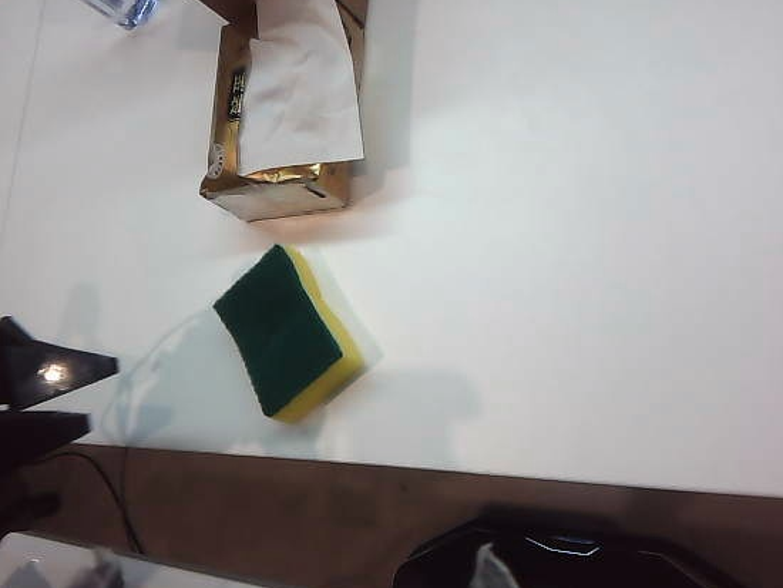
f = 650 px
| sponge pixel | (285, 333) |
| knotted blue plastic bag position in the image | Knotted blue plastic bag not found |
